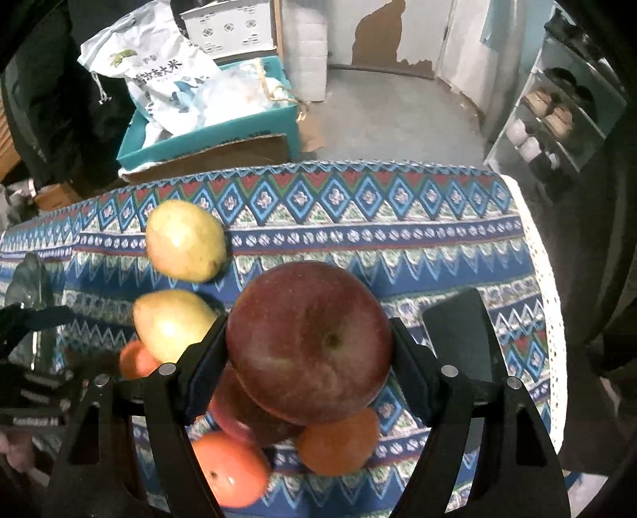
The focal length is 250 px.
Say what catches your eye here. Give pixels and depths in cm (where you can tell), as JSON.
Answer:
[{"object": "teal box", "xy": [207, 132], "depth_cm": 34.8}, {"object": "blue patterned tablecloth", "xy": [398, 239], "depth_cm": 23.8}, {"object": "persimmon", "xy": [231, 469]}, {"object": "big red apple", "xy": [310, 342], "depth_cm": 7.9}, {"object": "shoe rack", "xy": [553, 123]}]

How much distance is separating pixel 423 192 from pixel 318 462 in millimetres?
268

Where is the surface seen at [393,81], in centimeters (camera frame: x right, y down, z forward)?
(50.0, -102.8, 109.5)

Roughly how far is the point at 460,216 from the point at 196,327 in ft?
0.935

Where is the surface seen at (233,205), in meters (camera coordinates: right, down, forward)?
(-0.078, -0.054, 0.244)

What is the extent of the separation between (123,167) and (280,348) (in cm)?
51.7

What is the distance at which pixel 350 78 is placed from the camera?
42.55 inches

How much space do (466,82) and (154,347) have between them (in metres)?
1.728

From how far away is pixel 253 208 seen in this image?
0.243 meters

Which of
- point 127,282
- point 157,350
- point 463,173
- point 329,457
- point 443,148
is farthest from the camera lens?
point 443,148

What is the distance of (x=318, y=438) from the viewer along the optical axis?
126 millimetres

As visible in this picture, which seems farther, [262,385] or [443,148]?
[443,148]

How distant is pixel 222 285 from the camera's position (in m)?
0.225

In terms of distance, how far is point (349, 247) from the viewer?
0.236 meters

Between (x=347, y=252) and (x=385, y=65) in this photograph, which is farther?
(x=385, y=65)

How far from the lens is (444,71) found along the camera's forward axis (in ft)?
3.407

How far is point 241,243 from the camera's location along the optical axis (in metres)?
0.237

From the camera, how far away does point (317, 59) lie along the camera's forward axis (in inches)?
29.28
